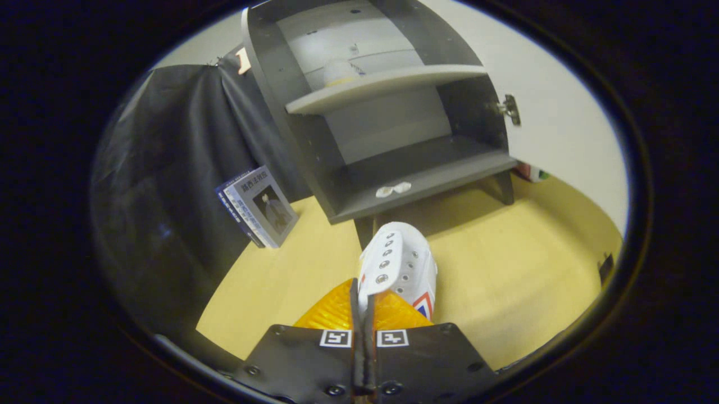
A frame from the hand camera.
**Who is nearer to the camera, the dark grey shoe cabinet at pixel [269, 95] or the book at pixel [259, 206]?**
The dark grey shoe cabinet is closer.

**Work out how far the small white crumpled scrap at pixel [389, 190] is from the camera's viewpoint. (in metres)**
0.291 metres from the camera.

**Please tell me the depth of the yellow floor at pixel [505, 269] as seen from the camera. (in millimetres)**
Somewhere near 212 millimetres.

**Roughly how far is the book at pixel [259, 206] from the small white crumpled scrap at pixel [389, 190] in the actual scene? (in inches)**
Estimated: 15.1 inches.

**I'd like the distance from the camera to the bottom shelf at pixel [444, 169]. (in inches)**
Depth: 11.6 inches.

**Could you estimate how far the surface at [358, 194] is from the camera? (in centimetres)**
It's about 31.9 centimetres away.

